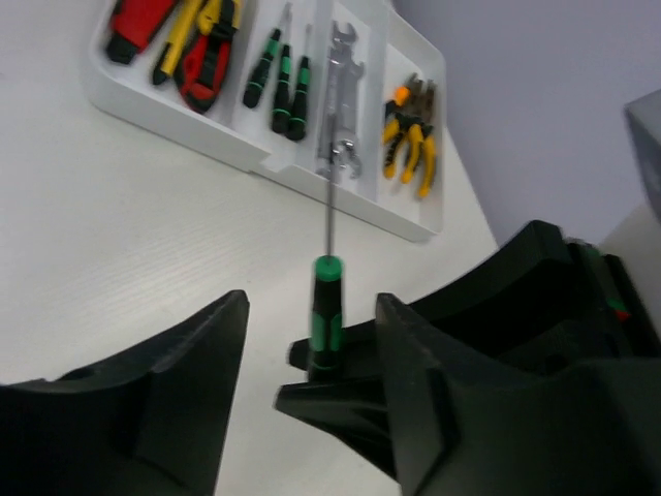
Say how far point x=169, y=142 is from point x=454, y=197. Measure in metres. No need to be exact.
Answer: Approx. 0.38 metres
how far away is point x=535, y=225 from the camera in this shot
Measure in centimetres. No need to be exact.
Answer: Approx. 14 centimetres
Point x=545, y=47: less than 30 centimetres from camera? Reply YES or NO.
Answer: NO
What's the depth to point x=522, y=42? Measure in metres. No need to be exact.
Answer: Approx. 0.51 metres
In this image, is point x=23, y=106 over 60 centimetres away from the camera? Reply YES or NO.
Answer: NO
